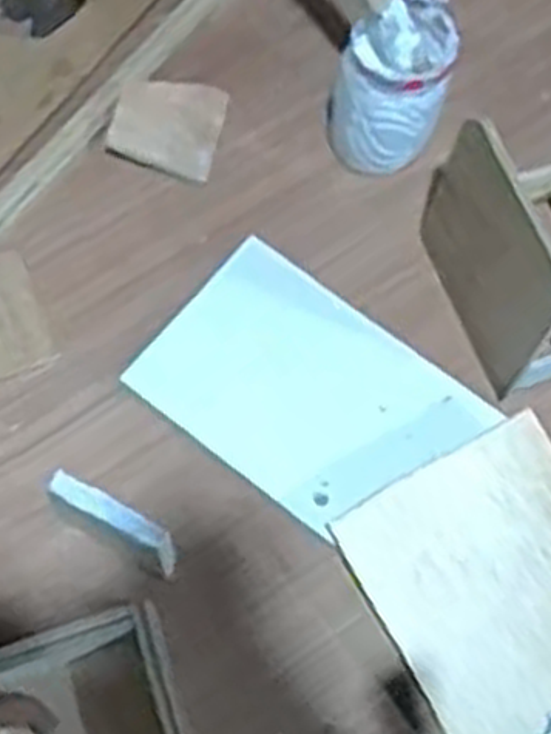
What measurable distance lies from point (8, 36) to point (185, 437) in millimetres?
291

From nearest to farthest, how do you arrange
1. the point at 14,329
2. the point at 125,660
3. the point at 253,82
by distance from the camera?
the point at 125,660 → the point at 14,329 → the point at 253,82

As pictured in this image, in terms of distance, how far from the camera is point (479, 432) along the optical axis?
2.242 feet

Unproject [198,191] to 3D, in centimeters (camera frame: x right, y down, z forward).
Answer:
(-4.8, -10.6, 74.9)

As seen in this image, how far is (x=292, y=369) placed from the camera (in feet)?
2.281

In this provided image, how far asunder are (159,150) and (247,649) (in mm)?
308

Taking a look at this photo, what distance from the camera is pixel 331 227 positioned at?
2.467 feet

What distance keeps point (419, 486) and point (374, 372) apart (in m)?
0.079

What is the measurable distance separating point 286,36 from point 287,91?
44 mm

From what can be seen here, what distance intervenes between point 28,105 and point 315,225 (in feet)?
0.631

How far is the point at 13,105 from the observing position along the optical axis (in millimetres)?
756

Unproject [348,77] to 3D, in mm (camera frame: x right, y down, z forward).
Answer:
(41, -164, 711)

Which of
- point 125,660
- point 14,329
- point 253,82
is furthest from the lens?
point 253,82

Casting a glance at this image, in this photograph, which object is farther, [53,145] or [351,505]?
[53,145]

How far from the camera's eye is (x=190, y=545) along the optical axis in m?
0.660

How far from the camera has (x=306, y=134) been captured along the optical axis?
0.771 meters

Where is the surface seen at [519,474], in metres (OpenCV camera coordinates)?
(0.132, 0.059, 0.664)

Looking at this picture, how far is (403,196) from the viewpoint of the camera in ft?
2.516

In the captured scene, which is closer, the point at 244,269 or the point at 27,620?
the point at 27,620

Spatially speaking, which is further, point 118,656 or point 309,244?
point 309,244

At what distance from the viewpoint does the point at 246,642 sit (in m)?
0.647

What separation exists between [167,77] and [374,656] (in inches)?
14.89

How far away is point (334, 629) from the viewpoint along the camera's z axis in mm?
649
